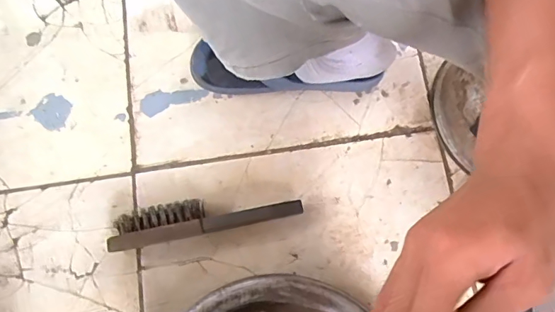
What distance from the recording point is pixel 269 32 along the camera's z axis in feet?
1.346

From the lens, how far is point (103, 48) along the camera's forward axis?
2.064 feet

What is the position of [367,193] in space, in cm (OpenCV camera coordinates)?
(11.4, 4.8, 57.9)

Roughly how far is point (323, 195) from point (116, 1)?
15.67 inches

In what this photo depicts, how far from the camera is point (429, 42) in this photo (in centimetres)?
37.3

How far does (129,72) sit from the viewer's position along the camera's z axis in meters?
0.624

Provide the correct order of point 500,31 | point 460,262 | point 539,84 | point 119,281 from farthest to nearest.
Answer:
1. point 119,281
2. point 500,31
3. point 539,84
4. point 460,262

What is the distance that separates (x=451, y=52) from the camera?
39.0 centimetres

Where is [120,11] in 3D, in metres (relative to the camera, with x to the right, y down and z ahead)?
(-0.221, -0.203, 0.641)

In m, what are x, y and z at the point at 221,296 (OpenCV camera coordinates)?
(-0.064, 0.161, 0.521)

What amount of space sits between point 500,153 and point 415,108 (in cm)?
36.7

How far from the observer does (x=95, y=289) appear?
561mm

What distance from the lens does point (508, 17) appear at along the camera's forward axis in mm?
271

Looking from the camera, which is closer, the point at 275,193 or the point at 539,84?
the point at 539,84

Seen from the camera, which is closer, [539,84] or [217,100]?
[539,84]

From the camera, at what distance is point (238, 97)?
613mm

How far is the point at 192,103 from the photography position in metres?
0.615

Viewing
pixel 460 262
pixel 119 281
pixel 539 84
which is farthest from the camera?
pixel 119 281

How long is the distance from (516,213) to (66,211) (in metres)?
0.530

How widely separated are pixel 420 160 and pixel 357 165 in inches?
3.24

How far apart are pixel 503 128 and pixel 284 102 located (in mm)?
379

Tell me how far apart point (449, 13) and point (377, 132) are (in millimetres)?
277

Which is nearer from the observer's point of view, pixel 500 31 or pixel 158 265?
pixel 500 31
